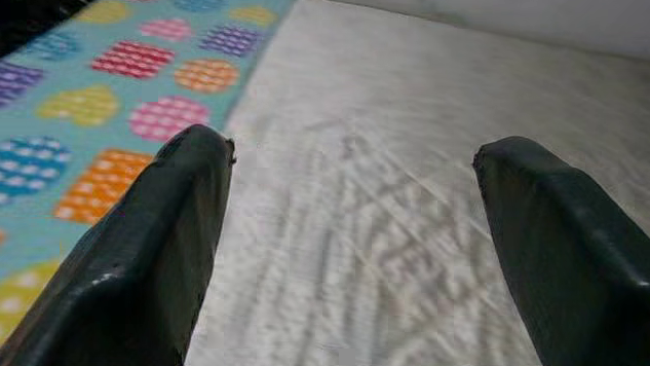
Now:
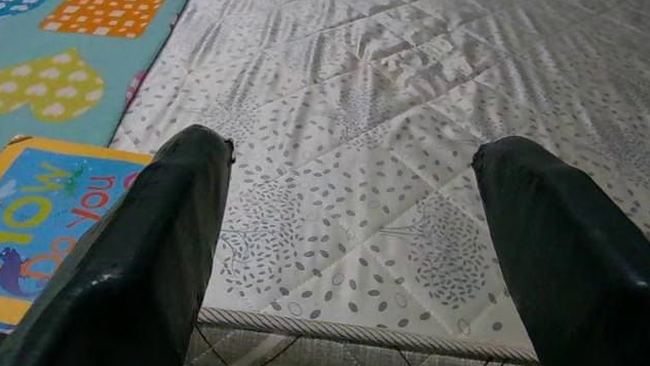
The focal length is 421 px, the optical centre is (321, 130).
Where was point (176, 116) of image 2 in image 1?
hidden
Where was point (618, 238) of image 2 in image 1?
on the gripper
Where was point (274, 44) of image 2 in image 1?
[282, 241]
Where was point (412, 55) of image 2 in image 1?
[417, 257]
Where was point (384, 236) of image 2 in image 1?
out of view
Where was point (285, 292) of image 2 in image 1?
out of view
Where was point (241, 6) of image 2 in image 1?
[252, 184]
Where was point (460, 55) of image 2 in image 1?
[465, 257]
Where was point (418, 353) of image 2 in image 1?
out of view
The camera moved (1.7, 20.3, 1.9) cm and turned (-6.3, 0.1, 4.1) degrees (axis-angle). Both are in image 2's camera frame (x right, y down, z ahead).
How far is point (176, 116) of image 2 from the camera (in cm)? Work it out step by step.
In image 1: hidden, so can't triangulate
Estimated depth ≈ 44.1 cm
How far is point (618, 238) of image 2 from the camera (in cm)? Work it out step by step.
In image 1: it moves with the camera, so can't triangulate
Estimated depth ≈ 6.2 cm
